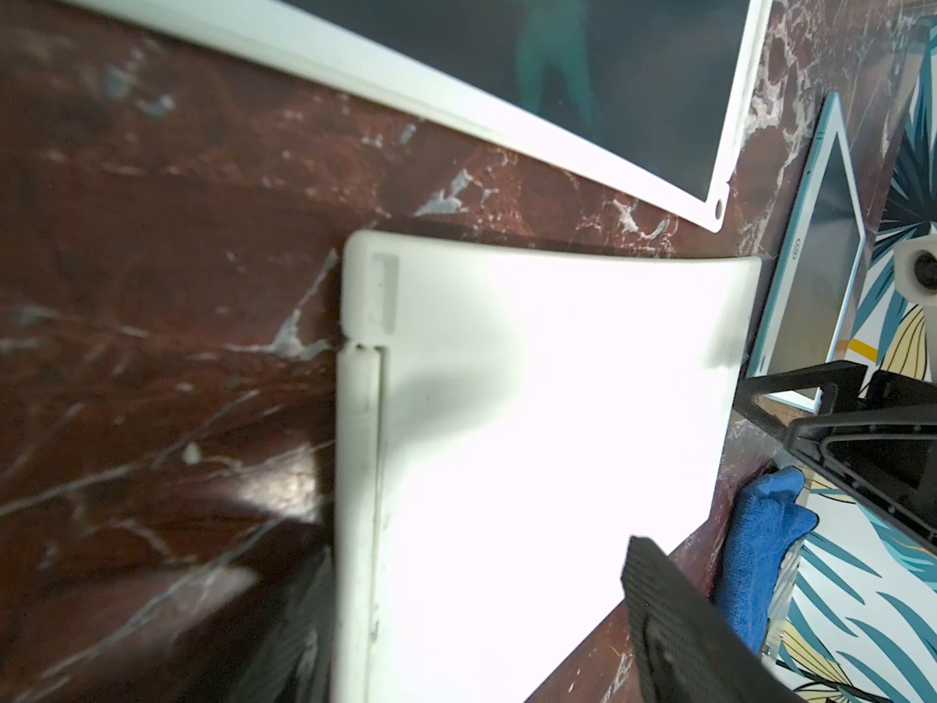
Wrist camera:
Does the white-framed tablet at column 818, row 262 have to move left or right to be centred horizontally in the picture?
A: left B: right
A
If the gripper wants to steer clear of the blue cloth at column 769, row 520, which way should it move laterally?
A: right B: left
B
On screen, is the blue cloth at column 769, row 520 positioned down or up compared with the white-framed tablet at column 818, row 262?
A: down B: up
A
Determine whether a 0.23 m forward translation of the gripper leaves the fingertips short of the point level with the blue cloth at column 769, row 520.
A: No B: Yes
A
